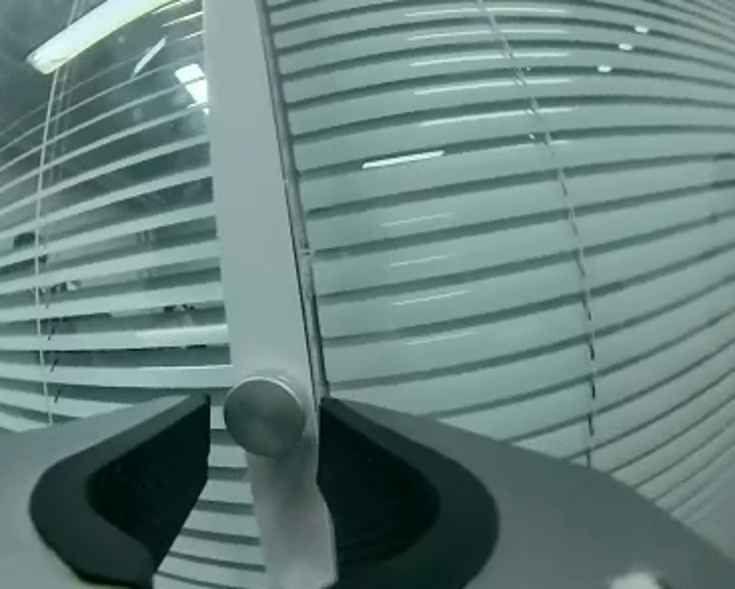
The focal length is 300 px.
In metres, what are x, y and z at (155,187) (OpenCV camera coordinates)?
(-0.133, -0.069, 0.153)

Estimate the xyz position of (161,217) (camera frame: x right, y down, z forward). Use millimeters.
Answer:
(-126, -48, 153)

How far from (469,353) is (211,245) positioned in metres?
0.15

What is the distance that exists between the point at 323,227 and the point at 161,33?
0.21 m

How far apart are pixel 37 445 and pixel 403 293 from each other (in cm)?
15.2

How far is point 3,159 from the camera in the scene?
0.13 metres

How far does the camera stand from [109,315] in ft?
0.50

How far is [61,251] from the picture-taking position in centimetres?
14.6

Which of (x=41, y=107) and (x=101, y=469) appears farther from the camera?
(x=41, y=107)

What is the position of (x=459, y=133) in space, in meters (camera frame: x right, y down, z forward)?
(0.054, -0.085, 0.155)

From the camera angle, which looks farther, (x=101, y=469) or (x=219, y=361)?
(x=219, y=361)

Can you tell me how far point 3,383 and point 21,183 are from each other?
0.623ft

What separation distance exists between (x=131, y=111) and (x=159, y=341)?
0.17 metres

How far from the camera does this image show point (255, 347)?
10.9 cm

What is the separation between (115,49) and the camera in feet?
0.46

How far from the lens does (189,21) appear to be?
0.485ft

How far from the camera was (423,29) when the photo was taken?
152 mm

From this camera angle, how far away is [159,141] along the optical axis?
15.2 cm

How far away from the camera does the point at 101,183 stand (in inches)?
5.85

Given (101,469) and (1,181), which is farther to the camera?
(1,181)

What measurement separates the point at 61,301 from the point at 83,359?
0.05 metres
